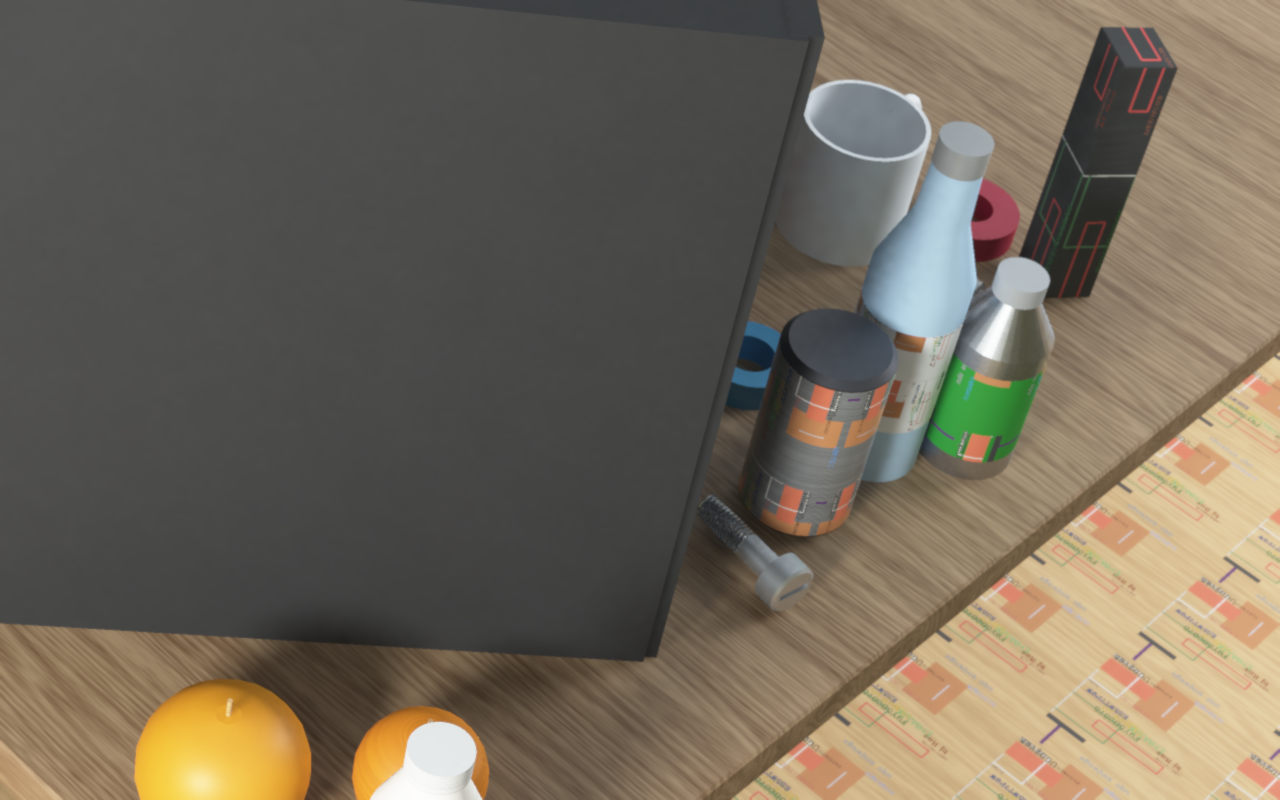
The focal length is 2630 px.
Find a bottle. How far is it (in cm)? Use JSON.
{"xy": [992, 375], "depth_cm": 149.6}
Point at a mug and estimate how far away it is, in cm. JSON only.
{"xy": [847, 186], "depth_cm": 163.3}
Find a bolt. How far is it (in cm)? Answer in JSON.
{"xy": [771, 569], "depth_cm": 143.2}
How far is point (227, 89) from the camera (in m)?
1.124
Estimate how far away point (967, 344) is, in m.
1.494
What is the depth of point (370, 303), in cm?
121.4
